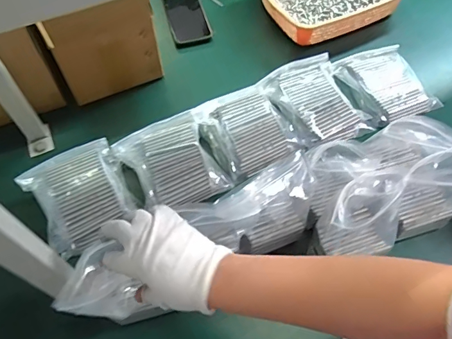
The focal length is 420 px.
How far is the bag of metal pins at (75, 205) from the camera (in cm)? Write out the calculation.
Edge pixels: (48, 242), (134, 195)
Actual span ≈ 14.9 cm
Apparent span = sqrt((134 - 48)^2 + (242 - 195)^2) = 98 px
Depth = focal length * actual span / apparent span = 420 * 14.9 / 98 = 63.9 cm
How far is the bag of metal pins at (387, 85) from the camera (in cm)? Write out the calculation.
Edge pixels: (331, 64), (442, 105)
Actual span ≈ 21.5 cm
Apparent span = sqrt((442 - 331)^2 + (105 - 64)^2) = 118 px
Depth = focal length * actual span / apparent span = 420 * 21.5 / 118 = 76.5 cm
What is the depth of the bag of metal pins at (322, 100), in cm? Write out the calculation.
Edge pixels: (293, 61), (345, 139)
Actual span ≈ 16.2 cm
Apparent span = sqrt((345 - 293)^2 + (139 - 61)^2) = 94 px
Depth = focal length * actual span / apparent span = 420 * 16.2 / 94 = 72.4 cm
